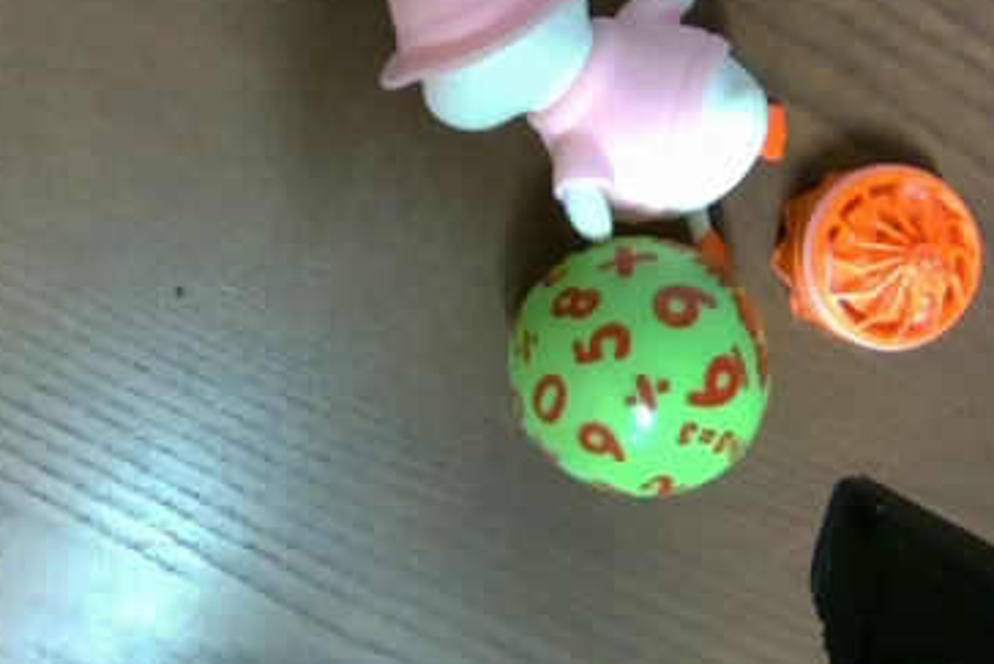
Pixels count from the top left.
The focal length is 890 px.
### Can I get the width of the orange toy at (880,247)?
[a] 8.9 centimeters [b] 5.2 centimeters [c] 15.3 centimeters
b

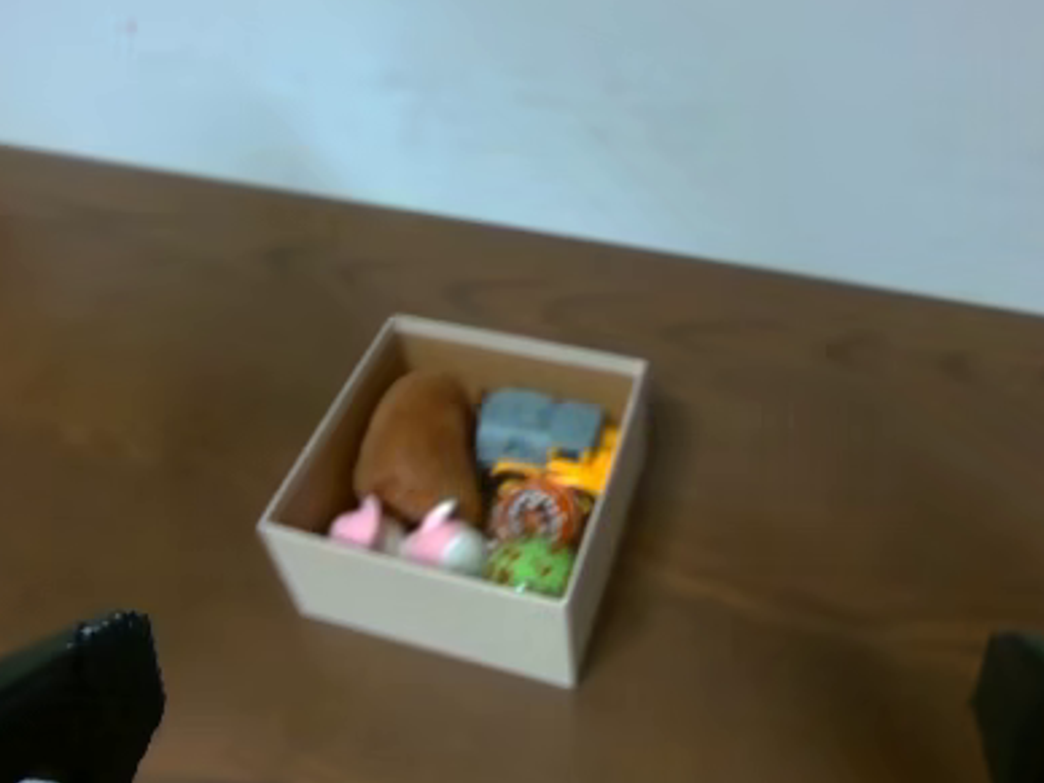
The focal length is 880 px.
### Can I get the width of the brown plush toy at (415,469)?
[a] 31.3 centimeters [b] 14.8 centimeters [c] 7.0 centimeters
c

